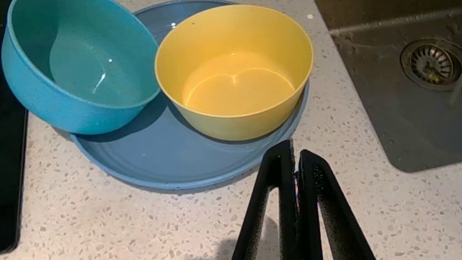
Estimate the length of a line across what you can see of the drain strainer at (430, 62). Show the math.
Actual size ≈ 8.9 cm
Edge pixels: (403, 50), (459, 75)
Size in pixels = sqrt((459 - 403)^2 + (75 - 50)^2) = 61 px
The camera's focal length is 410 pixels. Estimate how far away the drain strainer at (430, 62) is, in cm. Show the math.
Distance = focal length * actual size / size in pixels = 410 * 8.9 / 61 = 59.8 cm
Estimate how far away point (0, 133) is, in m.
0.338
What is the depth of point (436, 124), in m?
0.545
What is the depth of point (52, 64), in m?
0.308
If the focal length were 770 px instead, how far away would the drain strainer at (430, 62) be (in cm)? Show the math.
Distance = focal length * actual size / size in pixels = 770 * 8.9 / 61 = 112.3 cm
